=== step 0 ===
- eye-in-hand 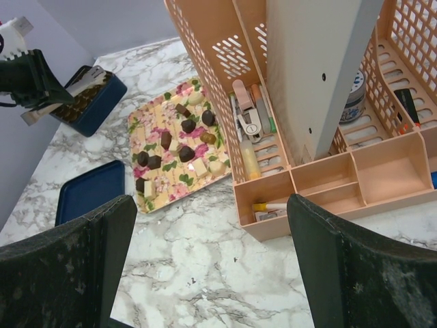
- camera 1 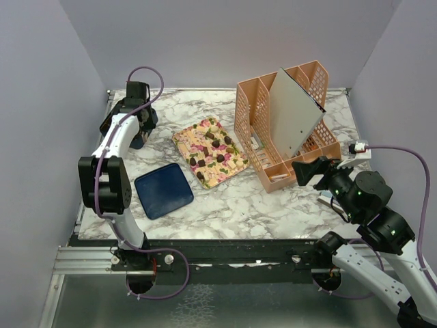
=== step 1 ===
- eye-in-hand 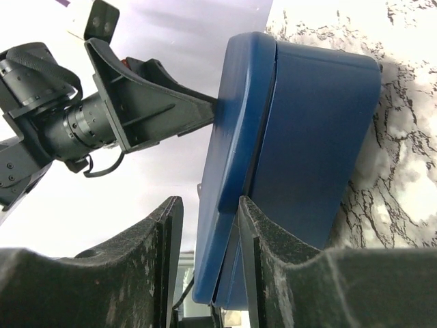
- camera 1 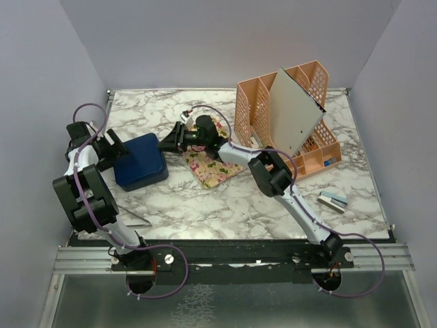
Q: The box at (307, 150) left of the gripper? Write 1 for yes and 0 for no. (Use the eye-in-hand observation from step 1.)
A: 0
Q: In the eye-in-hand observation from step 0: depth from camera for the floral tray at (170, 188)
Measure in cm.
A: approx. 53.6cm
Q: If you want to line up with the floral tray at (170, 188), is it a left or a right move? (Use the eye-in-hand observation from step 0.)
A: left
